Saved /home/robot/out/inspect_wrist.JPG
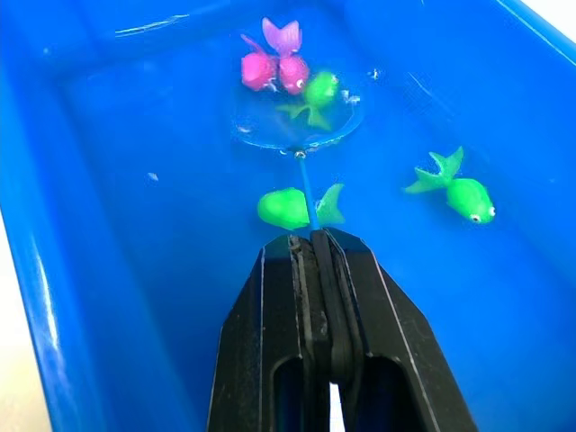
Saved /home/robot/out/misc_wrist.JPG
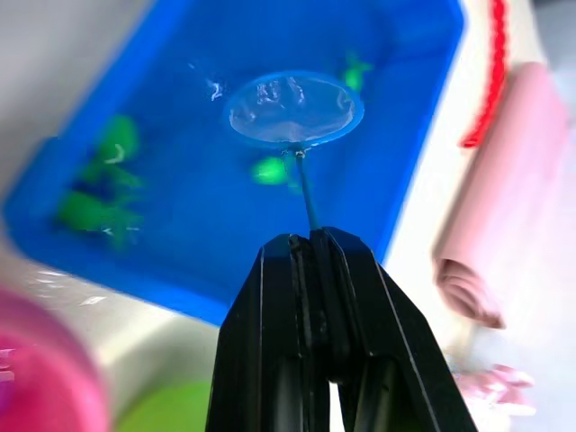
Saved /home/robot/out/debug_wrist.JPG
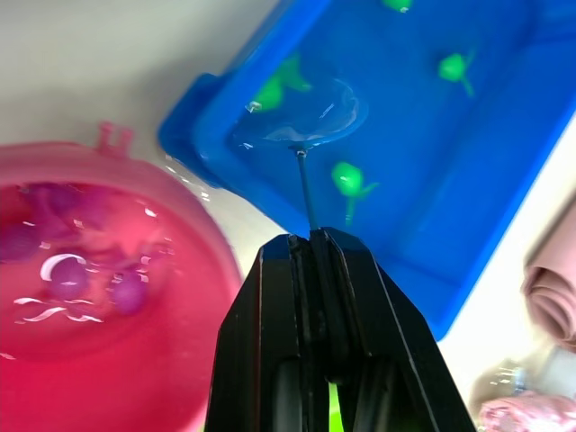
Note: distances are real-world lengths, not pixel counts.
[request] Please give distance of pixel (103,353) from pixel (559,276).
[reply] roughly 0.429 m
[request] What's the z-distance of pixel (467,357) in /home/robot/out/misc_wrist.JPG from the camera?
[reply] roughly 0.478 m
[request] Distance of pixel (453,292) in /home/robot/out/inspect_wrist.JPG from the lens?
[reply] roughly 0.141 m
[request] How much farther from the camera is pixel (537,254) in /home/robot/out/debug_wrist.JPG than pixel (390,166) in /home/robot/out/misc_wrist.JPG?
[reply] 0.161 m
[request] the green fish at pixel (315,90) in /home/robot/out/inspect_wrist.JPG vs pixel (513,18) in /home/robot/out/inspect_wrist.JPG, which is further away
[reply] the green fish at pixel (315,90) in /home/robot/out/inspect_wrist.JPG
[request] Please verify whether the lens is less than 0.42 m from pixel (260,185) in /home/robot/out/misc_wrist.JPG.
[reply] yes
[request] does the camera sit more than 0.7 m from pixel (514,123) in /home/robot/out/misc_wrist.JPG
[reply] no
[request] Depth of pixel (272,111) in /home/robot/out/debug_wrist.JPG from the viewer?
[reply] roughly 0.186 m
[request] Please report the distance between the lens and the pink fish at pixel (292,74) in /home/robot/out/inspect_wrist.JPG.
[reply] roughly 0.170 m
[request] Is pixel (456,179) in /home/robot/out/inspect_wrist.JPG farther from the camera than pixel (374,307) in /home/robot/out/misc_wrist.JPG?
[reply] yes
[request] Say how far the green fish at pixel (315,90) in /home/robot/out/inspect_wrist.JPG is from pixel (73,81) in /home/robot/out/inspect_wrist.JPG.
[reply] roughly 0.121 m
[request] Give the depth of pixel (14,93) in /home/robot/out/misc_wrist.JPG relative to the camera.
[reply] roughly 0.151 m
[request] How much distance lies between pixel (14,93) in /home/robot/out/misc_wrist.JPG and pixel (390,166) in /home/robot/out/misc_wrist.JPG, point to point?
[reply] roughly 0.207 m
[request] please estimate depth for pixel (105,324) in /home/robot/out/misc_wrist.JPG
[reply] roughly 0.183 m
